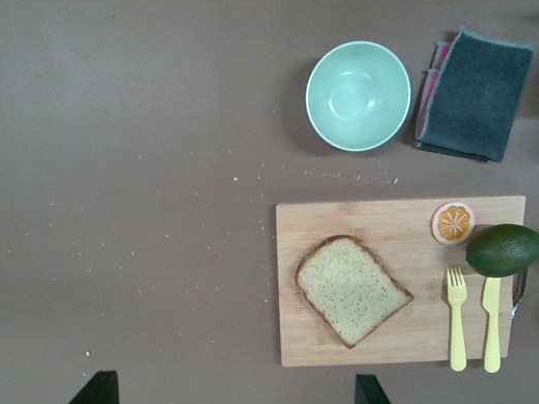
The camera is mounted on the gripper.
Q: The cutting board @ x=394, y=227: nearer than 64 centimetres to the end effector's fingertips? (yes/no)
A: yes
